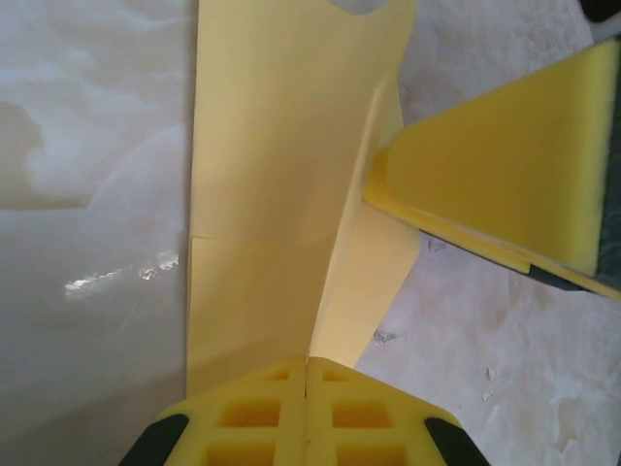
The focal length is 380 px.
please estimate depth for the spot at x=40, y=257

7.8 cm.

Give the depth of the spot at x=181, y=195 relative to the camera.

9.9 cm.

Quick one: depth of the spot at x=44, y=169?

8.1 cm.

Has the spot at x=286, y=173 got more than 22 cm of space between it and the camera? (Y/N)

N.

